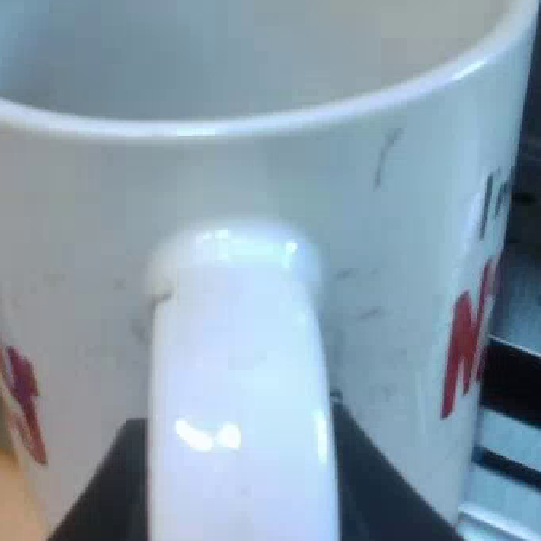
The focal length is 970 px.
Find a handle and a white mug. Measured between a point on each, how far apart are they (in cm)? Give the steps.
Handle: at (243, 473), depth ~ 8.4 cm
White mug: at (275, 158), depth ~ 10.3 cm
Offset in the image plane ~ 2.9 cm
Depth offset = 10.3 - 8.4 = 1.9 cm
Total distance = sqrt(offset in the image plane**2 + depth offset**2) = sqrt(2.9**2 + 1.9**2) = 3.5 cm
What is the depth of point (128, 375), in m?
0.122
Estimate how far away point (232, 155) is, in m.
0.102
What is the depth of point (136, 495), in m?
0.085
